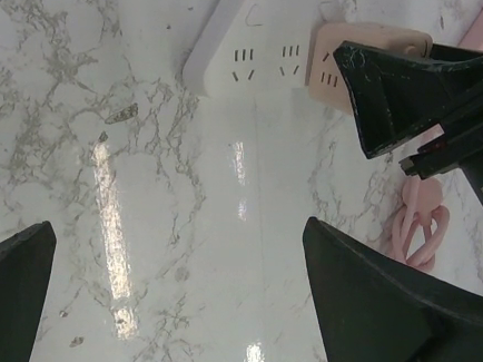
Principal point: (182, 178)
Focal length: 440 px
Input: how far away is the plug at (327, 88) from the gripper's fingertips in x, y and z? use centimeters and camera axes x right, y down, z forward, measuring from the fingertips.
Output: (10.6, -8.3, 16.2)
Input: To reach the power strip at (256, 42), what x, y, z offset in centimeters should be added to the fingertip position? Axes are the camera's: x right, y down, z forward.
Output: (5.4, -11.4, 15.6)
